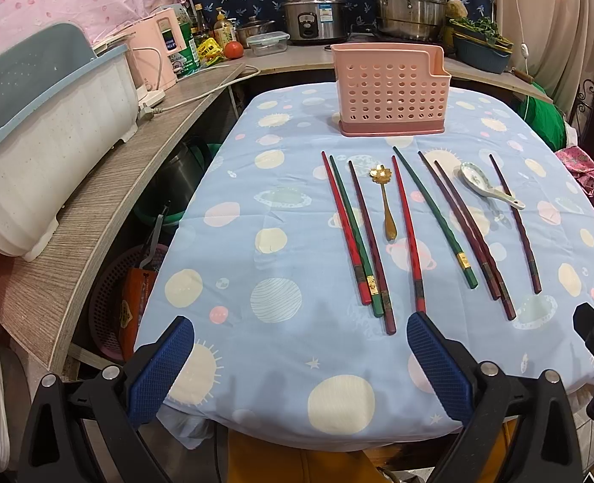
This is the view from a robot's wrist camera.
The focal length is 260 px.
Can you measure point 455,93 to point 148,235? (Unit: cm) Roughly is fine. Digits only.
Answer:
83
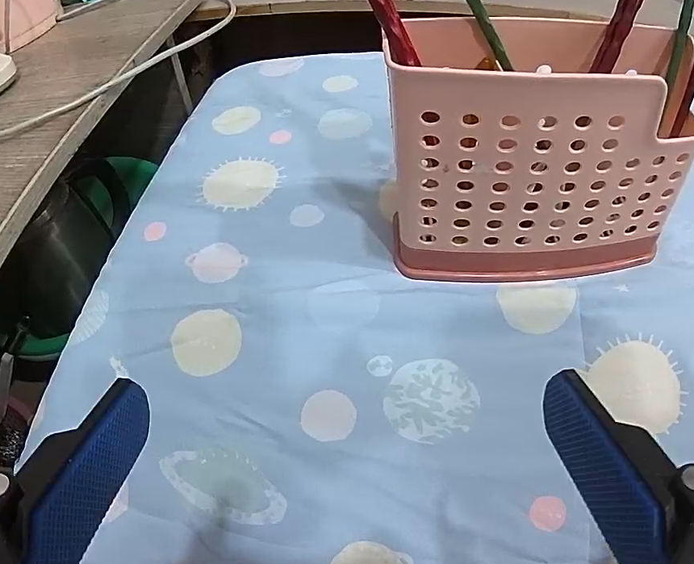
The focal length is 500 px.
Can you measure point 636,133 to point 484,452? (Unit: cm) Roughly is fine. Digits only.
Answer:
18
